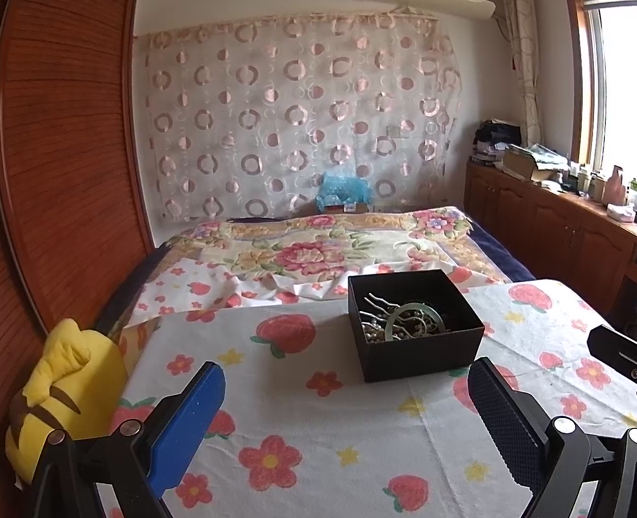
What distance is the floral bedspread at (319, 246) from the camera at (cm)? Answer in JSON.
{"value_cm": 127.5}
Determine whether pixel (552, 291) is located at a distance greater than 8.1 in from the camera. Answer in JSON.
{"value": true}
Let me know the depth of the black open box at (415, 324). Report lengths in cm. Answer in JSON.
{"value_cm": 33.5}
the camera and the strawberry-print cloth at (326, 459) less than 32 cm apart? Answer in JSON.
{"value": true}
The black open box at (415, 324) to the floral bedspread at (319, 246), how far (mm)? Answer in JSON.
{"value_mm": 955}
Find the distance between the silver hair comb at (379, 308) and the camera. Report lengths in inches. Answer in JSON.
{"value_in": 15.1}
